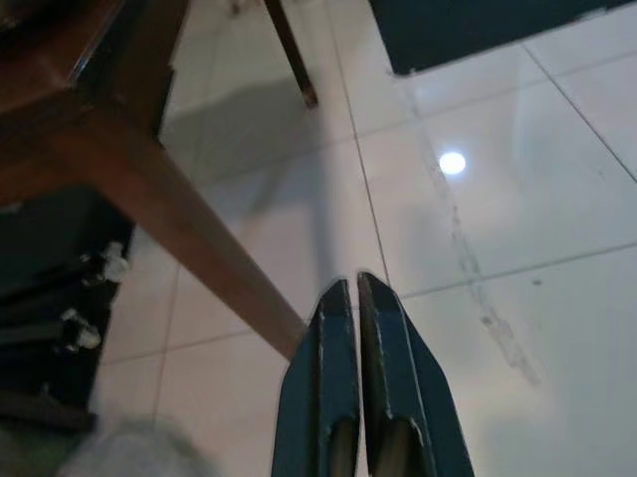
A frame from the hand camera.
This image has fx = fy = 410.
Query: Where along the depth axis is point [573, 80], counting from the camera?
Result: Roughly 102.8 centimeters from the viewpoint.
Query: Tell me how far into the scene point [174, 454] sits, measured from the camera.
Result: Estimated at 77.2 centimeters.
Query: Say the depth of point [144, 216].
Result: Close to 31.8 centimeters.
Query: Which of point [594, 253] and point [420, 345] is at the greater distance from the camera?
Result: Point [594, 253] is further.
Query: How far does the camera sit from point [361, 205]?
Result: It's roughly 100.5 centimeters from the lens.
Query: how far away is point [115, 423] from the camera in this shot
Result: 86.0 centimeters or so.
Query: Length of the straight line joining point [174, 454] and point [420, 345]?
Result: Straight line: 85.3 centimeters.
